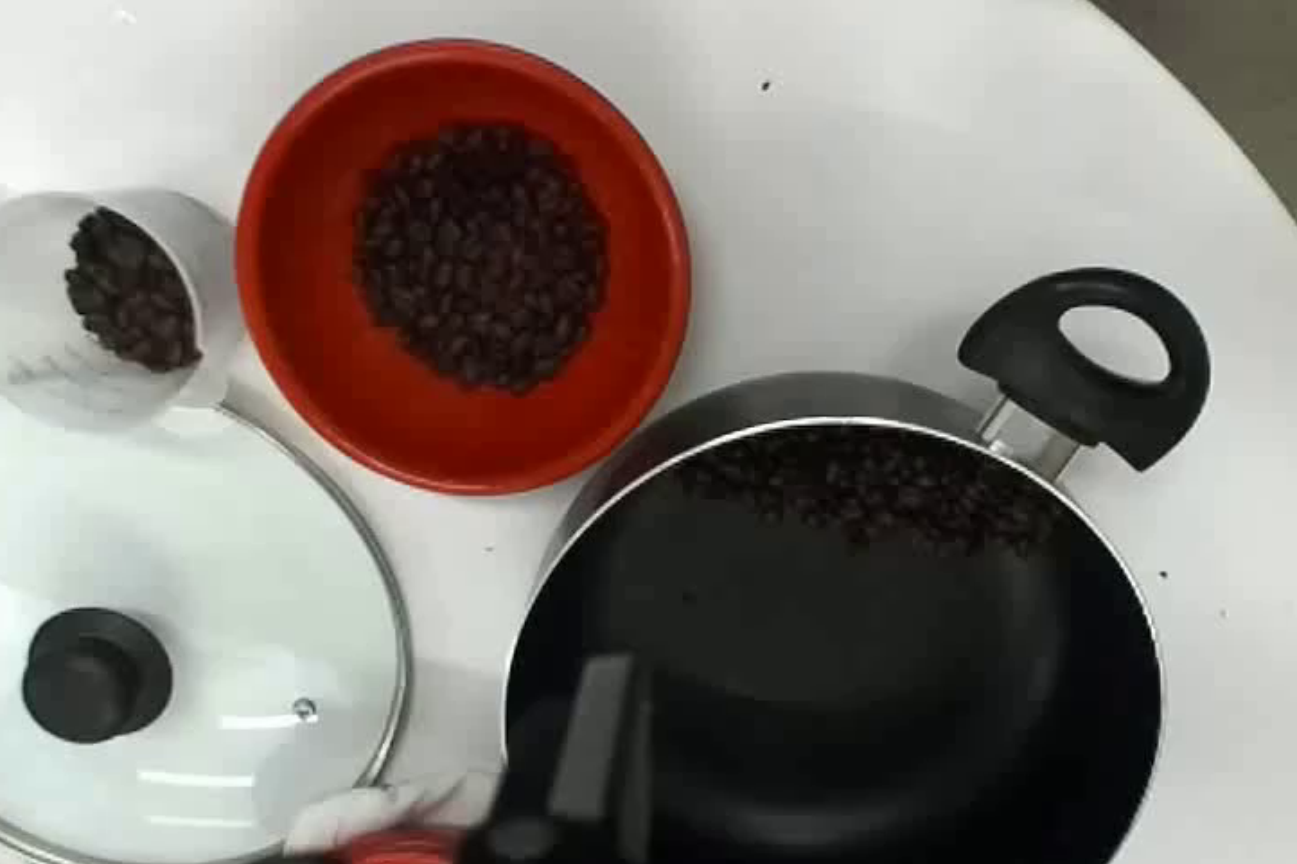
Pushing the measuring cup from its right side in the image, would it travel toward the middle or the edge of the photo?
1: the middle
2: the edge
2

If this photo were flipped top-to-bottom, on which side of centre would the measuring cup be: right or left?
1: left
2: right
1

